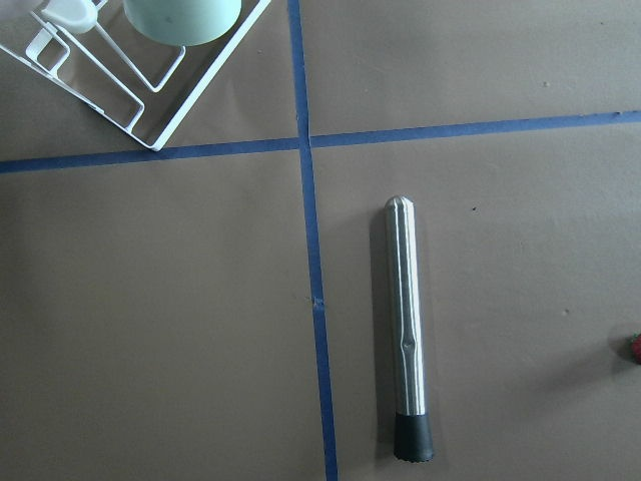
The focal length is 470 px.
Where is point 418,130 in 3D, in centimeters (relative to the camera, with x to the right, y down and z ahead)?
(8.1, -9.4, 38.9)

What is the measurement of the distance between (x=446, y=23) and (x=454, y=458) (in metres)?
0.36

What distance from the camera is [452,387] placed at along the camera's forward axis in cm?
38.5

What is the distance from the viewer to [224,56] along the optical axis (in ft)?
1.26

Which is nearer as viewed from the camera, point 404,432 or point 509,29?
point 404,432

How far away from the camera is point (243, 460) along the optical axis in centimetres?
38.1

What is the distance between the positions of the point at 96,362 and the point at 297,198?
212 millimetres

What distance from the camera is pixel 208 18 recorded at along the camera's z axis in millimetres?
287

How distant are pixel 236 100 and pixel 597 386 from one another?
1.255ft

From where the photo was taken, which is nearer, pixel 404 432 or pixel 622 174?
pixel 404 432

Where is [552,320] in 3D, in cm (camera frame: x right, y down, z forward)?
(19.2, 6.4, 38.7)

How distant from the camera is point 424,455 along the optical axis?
1.175ft

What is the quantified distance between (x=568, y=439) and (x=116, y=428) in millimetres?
373

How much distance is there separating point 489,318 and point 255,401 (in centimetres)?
20.5

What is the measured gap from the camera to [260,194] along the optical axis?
386mm

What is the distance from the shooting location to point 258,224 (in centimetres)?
38.5

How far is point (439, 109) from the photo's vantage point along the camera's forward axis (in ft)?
1.27

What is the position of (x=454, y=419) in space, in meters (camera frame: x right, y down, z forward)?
(0.110, 0.146, 0.385)

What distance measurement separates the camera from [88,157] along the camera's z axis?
0.38 m

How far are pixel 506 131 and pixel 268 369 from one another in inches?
10.98
